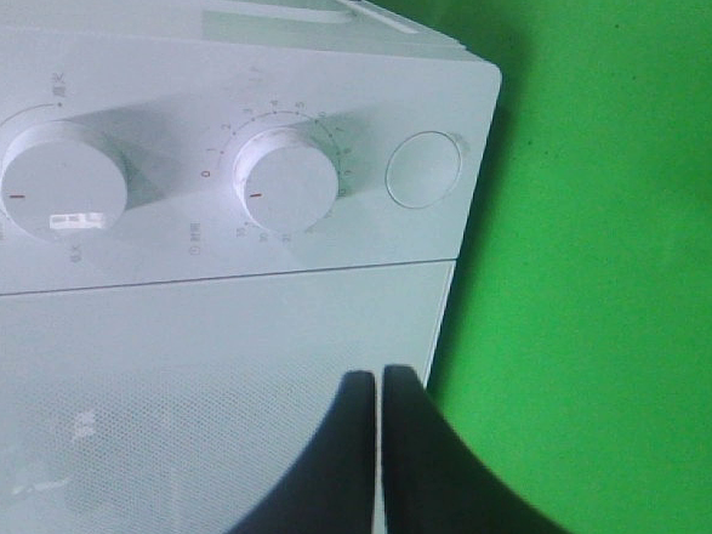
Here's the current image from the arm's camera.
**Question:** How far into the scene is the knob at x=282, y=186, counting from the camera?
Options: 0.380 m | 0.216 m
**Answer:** 0.216 m

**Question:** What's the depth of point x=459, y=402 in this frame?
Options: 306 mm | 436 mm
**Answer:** 306 mm

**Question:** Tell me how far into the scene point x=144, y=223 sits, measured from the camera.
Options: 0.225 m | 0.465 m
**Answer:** 0.225 m

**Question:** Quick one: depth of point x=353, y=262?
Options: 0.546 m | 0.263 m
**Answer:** 0.263 m

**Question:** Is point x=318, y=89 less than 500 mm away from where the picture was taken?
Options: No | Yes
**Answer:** Yes

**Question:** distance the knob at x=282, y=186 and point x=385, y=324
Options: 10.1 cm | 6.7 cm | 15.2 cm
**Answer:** 10.1 cm

